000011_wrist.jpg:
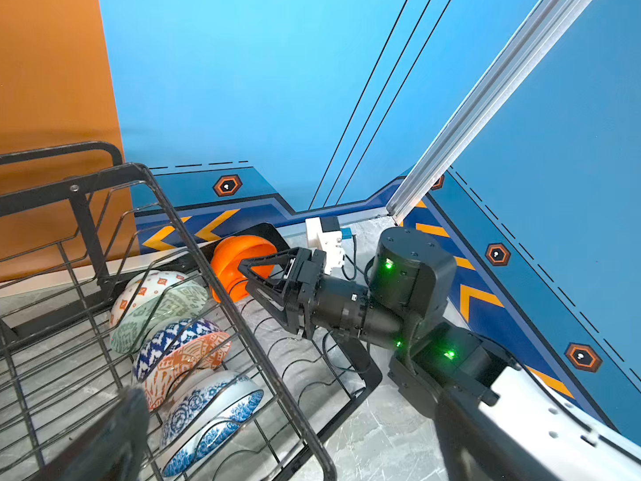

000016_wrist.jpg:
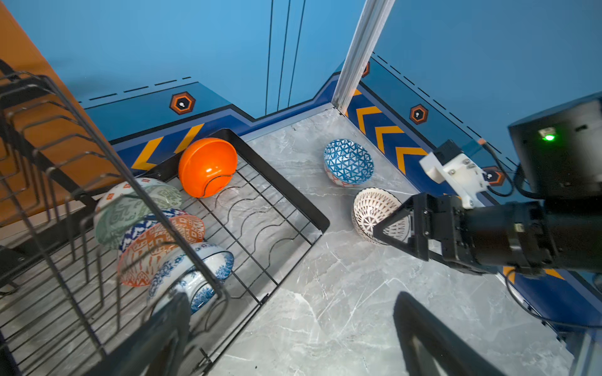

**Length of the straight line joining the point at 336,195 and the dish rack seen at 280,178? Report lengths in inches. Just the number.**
5.9

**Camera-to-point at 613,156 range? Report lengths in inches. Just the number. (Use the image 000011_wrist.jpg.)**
18.5

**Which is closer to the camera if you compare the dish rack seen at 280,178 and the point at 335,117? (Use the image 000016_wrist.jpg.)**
dish rack seen at 280,178

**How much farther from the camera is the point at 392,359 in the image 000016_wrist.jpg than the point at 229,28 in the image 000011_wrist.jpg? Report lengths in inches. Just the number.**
2.2

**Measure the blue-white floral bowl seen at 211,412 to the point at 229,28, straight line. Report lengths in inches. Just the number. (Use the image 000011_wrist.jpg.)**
13.7

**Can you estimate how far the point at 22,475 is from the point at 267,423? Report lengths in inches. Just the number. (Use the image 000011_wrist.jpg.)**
10.1

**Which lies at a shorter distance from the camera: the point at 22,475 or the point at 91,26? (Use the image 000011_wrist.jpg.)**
point at 91,26

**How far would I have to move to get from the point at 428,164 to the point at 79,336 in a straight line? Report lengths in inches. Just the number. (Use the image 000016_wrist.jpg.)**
20.6

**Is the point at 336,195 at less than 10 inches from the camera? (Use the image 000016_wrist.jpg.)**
Nope.

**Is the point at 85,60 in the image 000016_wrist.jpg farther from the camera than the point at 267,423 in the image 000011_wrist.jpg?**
Nope.

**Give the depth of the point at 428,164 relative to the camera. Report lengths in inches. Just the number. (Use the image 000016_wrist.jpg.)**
10.9

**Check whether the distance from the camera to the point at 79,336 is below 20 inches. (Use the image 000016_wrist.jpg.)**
Yep.

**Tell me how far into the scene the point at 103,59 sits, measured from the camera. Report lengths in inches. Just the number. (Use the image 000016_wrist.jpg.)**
11.3

